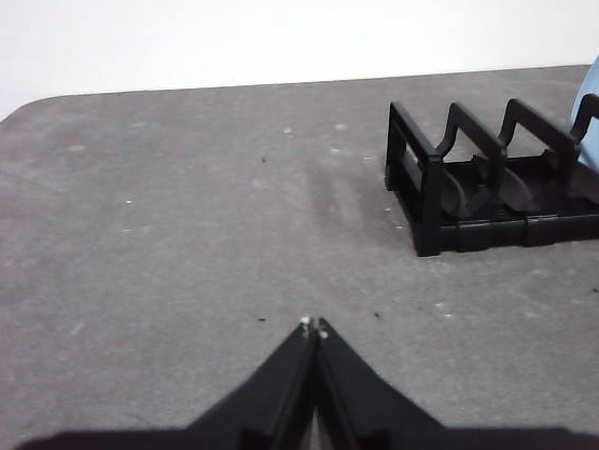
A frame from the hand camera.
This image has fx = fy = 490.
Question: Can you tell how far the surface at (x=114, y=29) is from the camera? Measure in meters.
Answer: Looks like 0.698 m.

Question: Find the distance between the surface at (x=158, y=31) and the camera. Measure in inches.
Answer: 27.7 in or so.

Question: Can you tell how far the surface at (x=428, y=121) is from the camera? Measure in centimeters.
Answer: Its depth is about 59.1 cm.

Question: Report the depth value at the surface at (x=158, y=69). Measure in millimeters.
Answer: Its depth is about 730 mm.

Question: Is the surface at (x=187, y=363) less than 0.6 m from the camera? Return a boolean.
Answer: True

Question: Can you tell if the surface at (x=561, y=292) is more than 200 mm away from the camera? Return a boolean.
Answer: True

